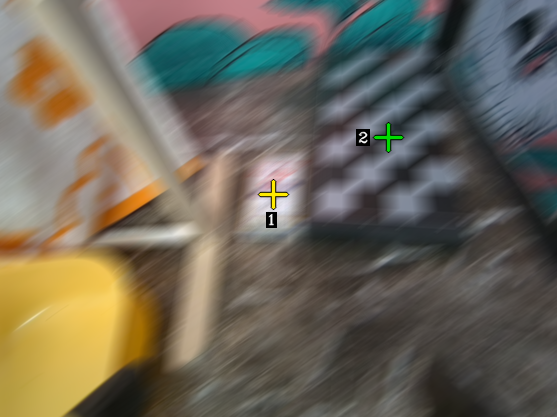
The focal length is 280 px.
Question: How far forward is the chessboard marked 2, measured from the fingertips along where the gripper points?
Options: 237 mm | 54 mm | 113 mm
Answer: 237 mm

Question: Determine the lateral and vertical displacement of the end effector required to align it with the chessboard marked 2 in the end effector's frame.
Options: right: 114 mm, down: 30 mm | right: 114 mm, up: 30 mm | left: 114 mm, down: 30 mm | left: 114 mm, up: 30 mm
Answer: right: 114 mm, up: 30 mm

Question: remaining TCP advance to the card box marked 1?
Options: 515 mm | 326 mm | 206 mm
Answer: 206 mm

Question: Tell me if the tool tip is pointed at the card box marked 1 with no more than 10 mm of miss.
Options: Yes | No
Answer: No

